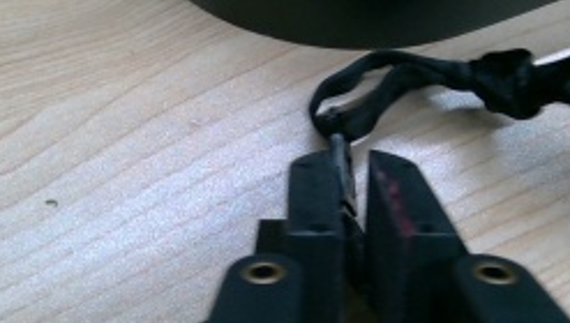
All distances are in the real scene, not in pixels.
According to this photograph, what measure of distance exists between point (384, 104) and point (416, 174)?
0.085ft

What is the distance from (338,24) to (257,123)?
0.032 meters

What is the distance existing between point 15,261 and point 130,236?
26mm

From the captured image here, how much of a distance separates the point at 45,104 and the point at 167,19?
39 millimetres

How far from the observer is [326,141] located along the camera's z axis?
11.1 cm

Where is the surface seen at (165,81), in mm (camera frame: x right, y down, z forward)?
(-31, -21, 131)

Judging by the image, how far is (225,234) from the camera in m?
0.113

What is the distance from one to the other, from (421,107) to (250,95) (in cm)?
4.3

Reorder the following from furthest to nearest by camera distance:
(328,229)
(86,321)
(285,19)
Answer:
1. (285,19)
2. (86,321)
3. (328,229)

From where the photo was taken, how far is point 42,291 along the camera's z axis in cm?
10.9

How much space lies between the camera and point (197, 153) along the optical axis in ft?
0.400

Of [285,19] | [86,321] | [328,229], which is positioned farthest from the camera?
[285,19]

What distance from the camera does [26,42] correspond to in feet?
0.453

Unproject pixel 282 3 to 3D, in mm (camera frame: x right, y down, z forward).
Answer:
(0, -38, 122)

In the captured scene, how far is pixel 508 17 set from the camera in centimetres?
13.4

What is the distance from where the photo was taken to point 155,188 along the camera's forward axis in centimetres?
11.8

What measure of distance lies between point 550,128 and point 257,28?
3.10 inches

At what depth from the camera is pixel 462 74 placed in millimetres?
120

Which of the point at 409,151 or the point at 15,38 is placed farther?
the point at 15,38

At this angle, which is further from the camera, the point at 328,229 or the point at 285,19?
the point at 285,19

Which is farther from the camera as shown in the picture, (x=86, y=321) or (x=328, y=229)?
(x=86, y=321)

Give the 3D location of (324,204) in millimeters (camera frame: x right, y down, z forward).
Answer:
(6, 7, 81)

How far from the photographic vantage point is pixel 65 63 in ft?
0.442
